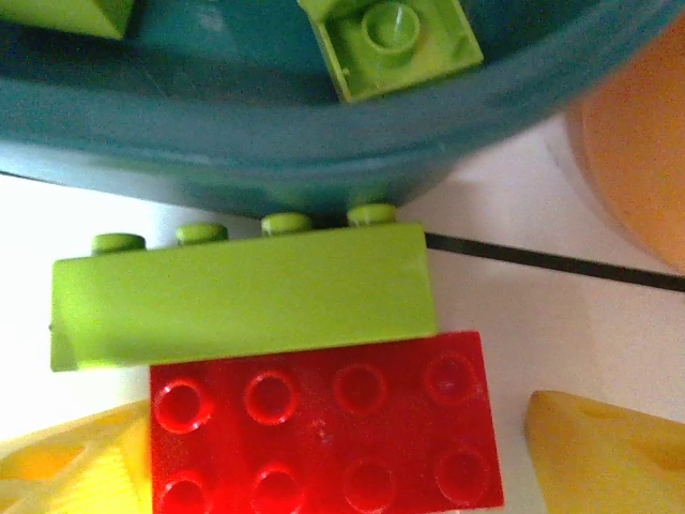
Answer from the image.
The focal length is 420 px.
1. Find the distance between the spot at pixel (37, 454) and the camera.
Around 7.0cm.
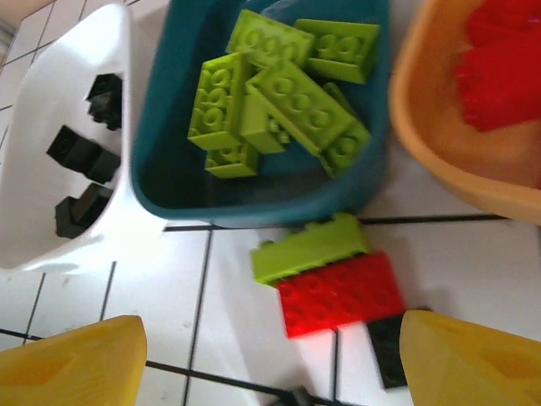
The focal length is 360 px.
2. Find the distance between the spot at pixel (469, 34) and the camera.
Around 20.3cm.
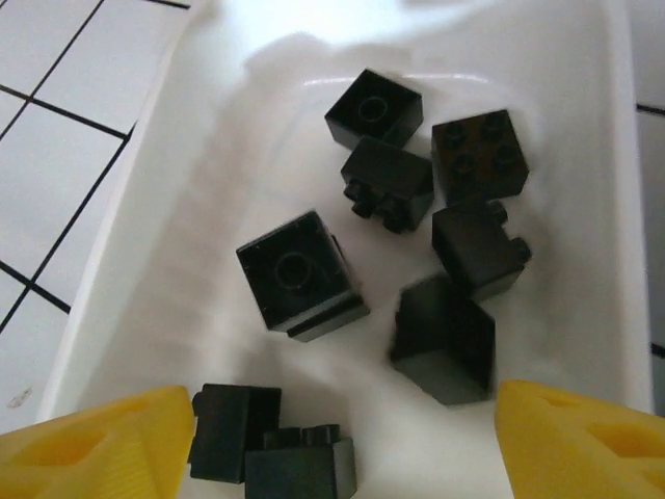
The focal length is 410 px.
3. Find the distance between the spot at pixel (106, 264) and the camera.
Around 14.1cm.
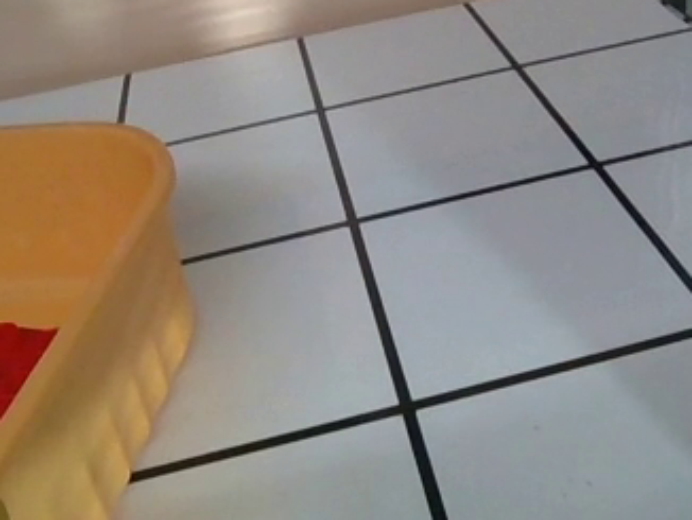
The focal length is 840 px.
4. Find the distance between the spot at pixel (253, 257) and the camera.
Around 32.0cm.
